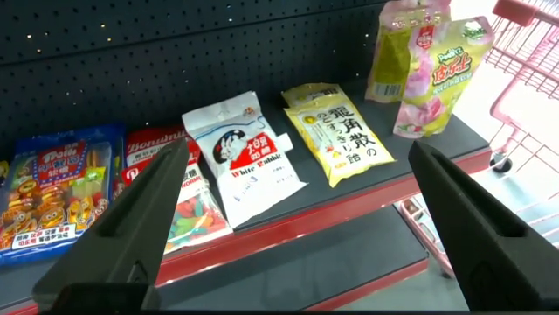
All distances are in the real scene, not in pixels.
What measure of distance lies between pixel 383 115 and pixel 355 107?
0.195 feet

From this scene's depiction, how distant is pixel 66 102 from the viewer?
482 millimetres

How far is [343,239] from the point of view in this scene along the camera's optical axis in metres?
0.83

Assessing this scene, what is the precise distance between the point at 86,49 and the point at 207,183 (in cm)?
27.8

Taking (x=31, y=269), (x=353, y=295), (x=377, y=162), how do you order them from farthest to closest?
(x=353, y=295)
(x=377, y=162)
(x=31, y=269)

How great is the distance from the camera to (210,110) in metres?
0.50

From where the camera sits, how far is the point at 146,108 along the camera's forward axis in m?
0.54

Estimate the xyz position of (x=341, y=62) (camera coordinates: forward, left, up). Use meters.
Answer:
(0.631, -0.141, 0.225)

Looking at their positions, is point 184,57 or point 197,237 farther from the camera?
point 184,57

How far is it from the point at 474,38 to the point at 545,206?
90.7 centimetres

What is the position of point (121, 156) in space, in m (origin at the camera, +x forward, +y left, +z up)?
(0.501, 0.272, 0.014)

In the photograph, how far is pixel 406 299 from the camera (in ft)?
2.71

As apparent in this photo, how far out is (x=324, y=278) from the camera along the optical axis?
76.5cm

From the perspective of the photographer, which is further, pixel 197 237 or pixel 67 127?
pixel 67 127

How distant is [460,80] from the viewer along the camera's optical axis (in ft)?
1.62

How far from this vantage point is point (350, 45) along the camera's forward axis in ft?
1.99

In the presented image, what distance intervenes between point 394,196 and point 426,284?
0.53 meters

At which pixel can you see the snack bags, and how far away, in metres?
(253, 166), 0.460 metres
